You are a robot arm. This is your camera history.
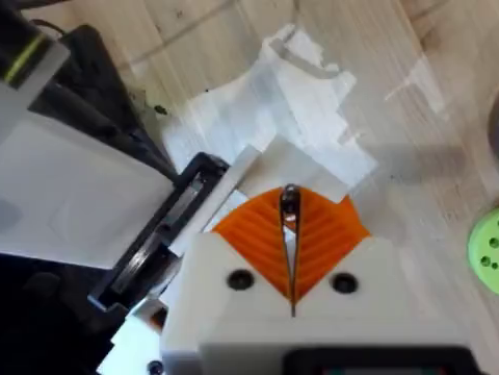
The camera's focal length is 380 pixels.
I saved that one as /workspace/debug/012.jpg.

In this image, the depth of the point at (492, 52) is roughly 334 millimetres.
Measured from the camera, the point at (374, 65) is 358 millimetres away.
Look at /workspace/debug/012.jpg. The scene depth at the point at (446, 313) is 367 millimetres.
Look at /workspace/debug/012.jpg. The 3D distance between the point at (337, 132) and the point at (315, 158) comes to 34 millimetres.
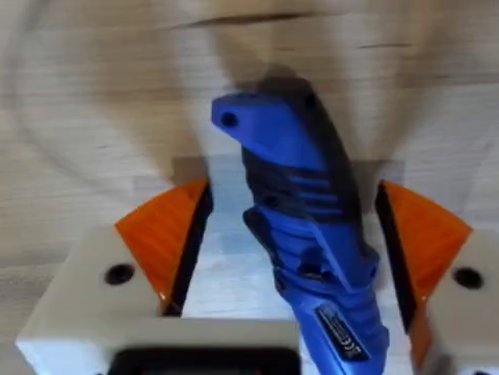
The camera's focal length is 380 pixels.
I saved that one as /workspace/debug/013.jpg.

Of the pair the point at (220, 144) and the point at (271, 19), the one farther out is the point at (220, 144).
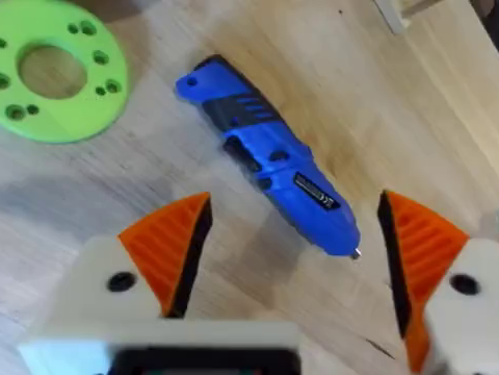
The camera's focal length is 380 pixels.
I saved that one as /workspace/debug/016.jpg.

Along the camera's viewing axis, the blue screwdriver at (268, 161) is 287 millimetres out.
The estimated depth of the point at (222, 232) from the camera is 316 millimetres.
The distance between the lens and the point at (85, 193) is 270 millimetres.
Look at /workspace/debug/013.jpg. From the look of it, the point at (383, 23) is 171 millimetres from the camera.
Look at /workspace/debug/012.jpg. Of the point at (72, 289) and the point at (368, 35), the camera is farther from the point at (72, 289).
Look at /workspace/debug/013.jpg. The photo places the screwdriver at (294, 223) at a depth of 181 millimetres.
